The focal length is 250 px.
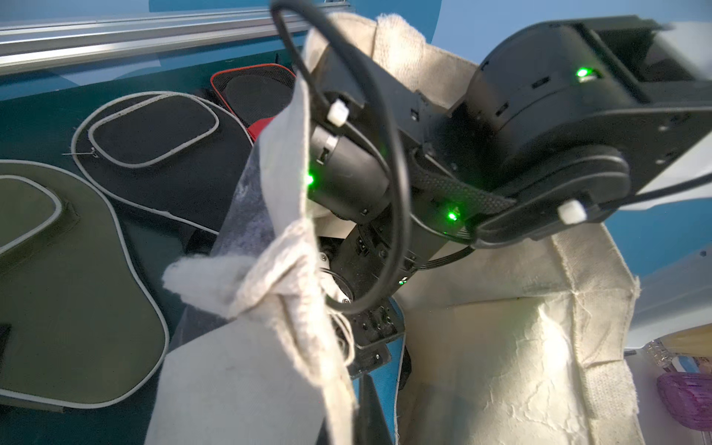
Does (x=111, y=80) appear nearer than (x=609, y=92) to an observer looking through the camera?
No

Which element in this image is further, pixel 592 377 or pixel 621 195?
pixel 592 377

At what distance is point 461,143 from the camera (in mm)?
121

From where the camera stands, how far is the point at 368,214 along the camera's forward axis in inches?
4.82

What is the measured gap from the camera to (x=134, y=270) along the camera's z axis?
258 mm

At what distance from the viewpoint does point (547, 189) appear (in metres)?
0.097

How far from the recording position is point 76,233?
25.2cm

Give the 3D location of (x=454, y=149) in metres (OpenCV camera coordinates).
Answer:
(0.048, -0.037, 0.115)

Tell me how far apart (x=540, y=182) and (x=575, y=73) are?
3.9 centimetres

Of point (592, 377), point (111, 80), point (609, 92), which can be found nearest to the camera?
point (609, 92)

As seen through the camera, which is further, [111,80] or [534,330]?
[111,80]

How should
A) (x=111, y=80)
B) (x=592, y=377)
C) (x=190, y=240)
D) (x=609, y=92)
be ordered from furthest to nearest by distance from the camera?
1. (x=111, y=80)
2. (x=190, y=240)
3. (x=592, y=377)
4. (x=609, y=92)

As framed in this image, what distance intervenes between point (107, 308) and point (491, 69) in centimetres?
35.2

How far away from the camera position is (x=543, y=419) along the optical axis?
188 mm

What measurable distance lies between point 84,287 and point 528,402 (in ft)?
1.327

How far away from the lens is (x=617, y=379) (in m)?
0.174

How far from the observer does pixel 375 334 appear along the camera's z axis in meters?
0.187

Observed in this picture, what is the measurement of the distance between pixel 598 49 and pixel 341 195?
0.375 feet

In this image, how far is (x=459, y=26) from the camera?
510 millimetres

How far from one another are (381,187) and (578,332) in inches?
7.54

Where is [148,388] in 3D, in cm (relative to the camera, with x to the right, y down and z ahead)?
(-19.0, 13.3, 23.2)

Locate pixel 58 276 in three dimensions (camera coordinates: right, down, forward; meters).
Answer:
(-0.277, 0.034, 0.233)

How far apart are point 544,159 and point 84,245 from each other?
1.247ft
